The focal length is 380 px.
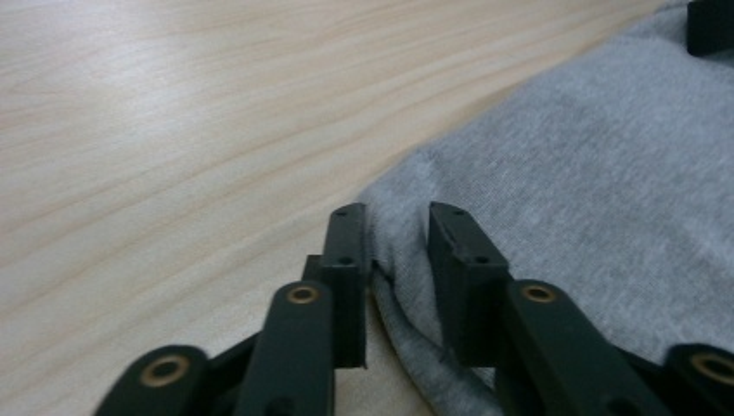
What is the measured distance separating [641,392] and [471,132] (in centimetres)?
7.6

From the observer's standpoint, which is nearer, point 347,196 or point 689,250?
point 689,250

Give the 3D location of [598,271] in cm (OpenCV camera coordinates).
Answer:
(5.4, 1.5, 8.7)

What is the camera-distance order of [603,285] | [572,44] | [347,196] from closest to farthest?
[603,285]
[347,196]
[572,44]

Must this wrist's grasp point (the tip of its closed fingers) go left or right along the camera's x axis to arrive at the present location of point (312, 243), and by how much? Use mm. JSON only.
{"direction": "left", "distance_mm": 27}

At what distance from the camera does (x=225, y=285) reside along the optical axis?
110mm

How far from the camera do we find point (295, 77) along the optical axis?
0.159 meters

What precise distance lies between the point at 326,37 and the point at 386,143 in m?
0.067

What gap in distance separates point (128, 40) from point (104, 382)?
0.442 ft

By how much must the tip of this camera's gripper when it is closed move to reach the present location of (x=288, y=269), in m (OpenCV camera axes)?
(-0.034, 0.011, 0.002)

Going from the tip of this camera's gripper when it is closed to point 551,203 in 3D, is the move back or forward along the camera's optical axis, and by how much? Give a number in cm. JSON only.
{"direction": "back", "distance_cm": 1.9}

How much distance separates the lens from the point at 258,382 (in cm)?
5.0

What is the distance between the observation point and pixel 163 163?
12.8cm

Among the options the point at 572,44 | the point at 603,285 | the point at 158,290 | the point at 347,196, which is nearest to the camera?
the point at 603,285

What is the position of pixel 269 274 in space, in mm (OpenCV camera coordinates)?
(-30, 20, 113)

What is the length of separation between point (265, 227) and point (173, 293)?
0.032 metres

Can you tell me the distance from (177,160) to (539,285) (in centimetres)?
11.9

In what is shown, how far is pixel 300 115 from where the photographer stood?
148 mm

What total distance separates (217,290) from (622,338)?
4.06 inches

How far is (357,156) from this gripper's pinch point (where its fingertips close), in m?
0.041

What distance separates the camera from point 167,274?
10.9cm

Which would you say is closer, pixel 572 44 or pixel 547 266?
pixel 547 266

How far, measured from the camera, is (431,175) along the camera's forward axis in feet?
0.338

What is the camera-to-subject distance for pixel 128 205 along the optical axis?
0.119m

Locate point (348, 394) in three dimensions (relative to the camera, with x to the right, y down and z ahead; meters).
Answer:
(-0.005, 0.050, 0.100)

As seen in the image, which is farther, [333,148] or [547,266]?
[333,148]

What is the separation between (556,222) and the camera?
0.093 meters
